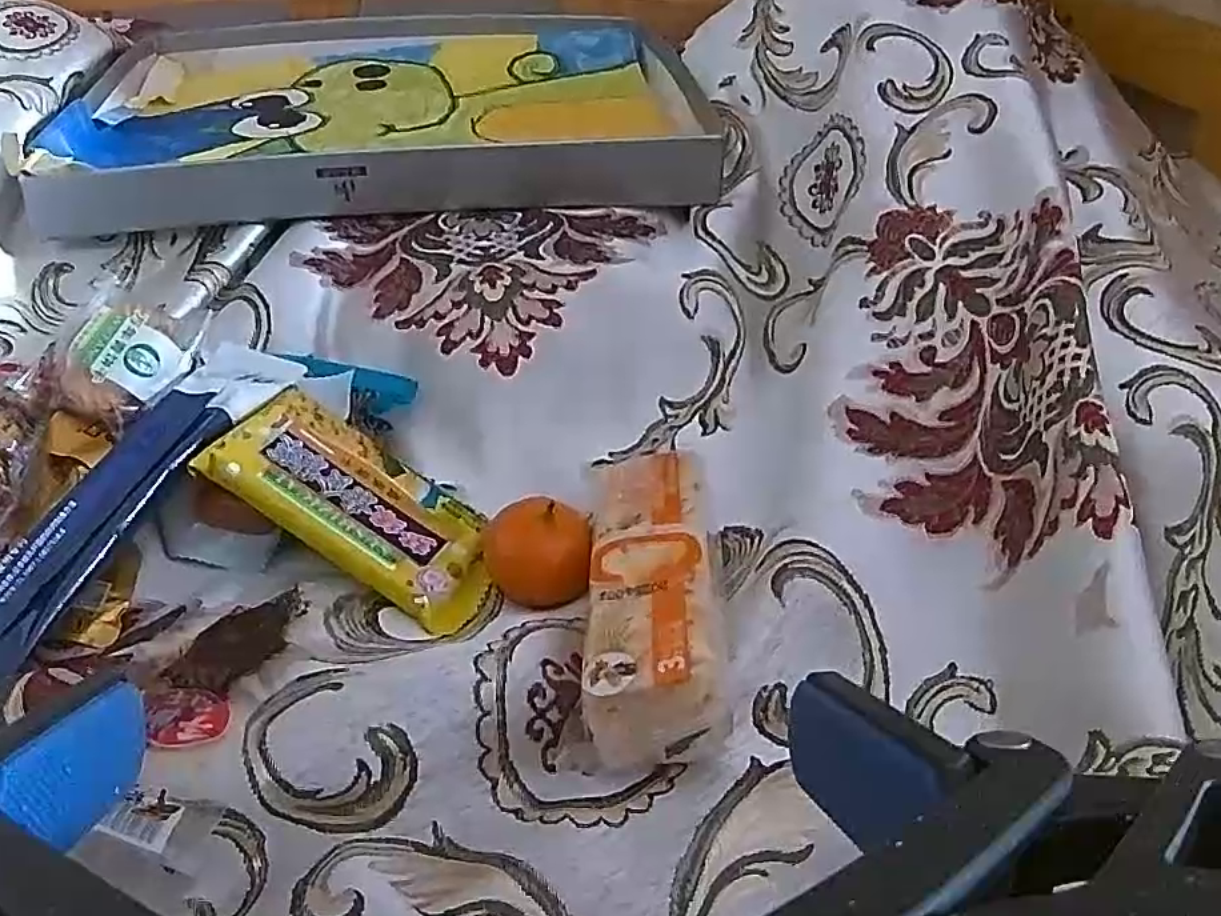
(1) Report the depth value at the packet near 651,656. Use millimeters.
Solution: 237
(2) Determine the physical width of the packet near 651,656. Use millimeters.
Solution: 34
